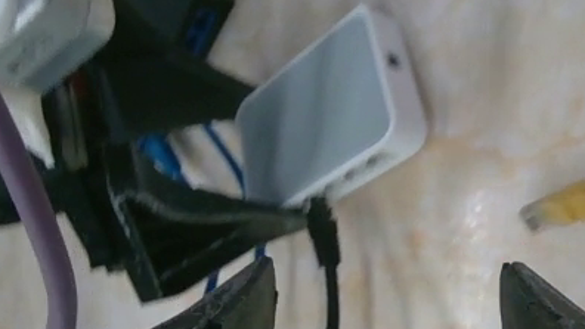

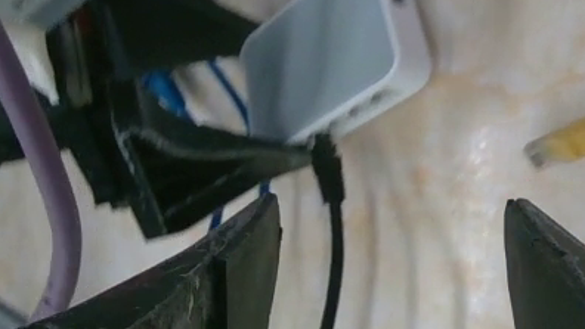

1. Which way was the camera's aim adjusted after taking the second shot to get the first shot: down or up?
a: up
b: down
a
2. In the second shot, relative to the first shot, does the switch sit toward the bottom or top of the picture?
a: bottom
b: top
b
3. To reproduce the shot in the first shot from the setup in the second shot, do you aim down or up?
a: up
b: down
a
